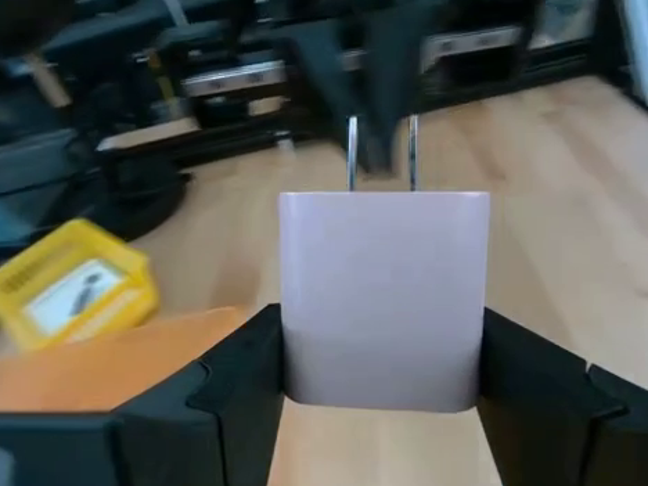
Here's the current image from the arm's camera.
Input: So how far away from us is the spot at (457, 301) in this picture? No need to be exact. Answer in a sentence.
Output: The photo places the spot at (457, 301) at a depth of 8 centimeters.
Input: So how far away from us is the spot at (353, 460) in this picture? No need to be exact. Answer in a sentence.
Output: The photo places the spot at (353, 460) at a depth of 28 centimeters.
Input: So how far away from us is the spot at (565, 93) in this picture? No need to be exact. Answer in a sentence.
Output: The photo places the spot at (565, 93) at a depth of 55 centimeters.
Input: So how far away from us is the spot at (565, 40) in this picture? No need to be exact. Answer in a sentence.
Output: The photo places the spot at (565, 40) at a depth of 60 centimeters.
